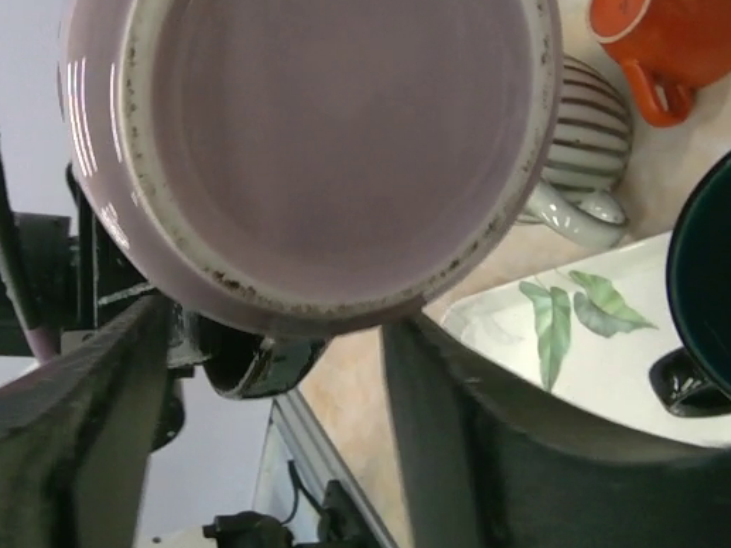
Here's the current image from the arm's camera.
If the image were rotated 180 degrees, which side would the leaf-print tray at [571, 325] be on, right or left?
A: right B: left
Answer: B
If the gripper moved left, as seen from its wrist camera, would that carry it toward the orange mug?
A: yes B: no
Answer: B
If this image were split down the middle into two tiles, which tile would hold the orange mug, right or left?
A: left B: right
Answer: B
